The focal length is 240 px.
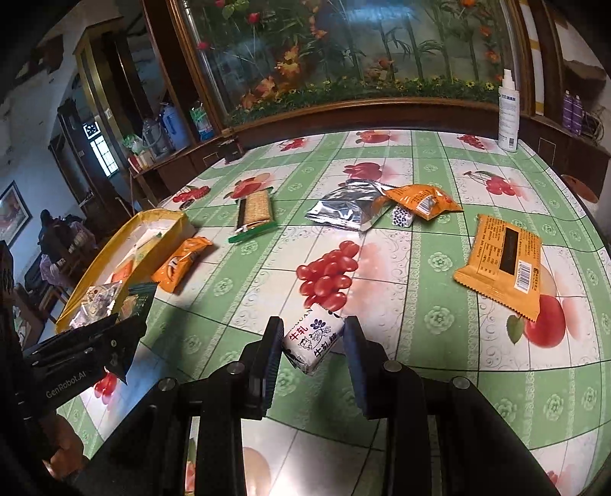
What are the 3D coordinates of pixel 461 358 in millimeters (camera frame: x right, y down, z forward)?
(101, 64, 125)

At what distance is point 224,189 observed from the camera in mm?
426

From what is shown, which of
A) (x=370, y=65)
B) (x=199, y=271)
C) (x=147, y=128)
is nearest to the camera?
(x=199, y=271)

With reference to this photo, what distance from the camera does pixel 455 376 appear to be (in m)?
0.118

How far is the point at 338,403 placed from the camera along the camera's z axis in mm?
128

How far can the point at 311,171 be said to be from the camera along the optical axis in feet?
1.233

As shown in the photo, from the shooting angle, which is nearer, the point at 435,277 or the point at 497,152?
the point at 435,277

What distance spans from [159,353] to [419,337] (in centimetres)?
23.4

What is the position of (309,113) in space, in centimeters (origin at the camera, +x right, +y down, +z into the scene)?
(-1.4, -76.1, 102.5)

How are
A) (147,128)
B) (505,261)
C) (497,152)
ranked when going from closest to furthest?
1. (505,261)
2. (497,152)
3. (147,128)

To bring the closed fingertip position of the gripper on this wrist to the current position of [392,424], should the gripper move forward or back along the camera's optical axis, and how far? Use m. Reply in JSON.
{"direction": "back", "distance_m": 0.078}

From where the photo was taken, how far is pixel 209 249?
28.7 cm

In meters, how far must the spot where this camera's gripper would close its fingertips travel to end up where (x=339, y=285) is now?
0.070

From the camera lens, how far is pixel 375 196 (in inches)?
9.45

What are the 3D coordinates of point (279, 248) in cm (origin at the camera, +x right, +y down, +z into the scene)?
(-3.5, -1.5, 25.0)

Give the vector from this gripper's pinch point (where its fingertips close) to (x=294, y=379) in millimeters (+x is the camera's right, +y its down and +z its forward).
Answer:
(-13, 43, 18)

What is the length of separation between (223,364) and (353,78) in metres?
1.278

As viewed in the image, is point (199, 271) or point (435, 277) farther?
point (199, 271)

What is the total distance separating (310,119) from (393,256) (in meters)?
1.135

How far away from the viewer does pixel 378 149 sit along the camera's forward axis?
38.3 centimetres

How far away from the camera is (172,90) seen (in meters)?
1.036

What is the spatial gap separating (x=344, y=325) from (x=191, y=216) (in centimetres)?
37.7

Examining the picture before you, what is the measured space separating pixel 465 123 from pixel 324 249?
3.711 ft

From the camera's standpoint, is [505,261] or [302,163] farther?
[302,163]

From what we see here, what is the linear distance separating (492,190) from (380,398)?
0.309 m

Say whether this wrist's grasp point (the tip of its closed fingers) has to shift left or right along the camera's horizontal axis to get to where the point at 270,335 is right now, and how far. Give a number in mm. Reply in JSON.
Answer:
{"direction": "left", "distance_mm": 19}

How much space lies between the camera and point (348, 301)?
0.595 ft
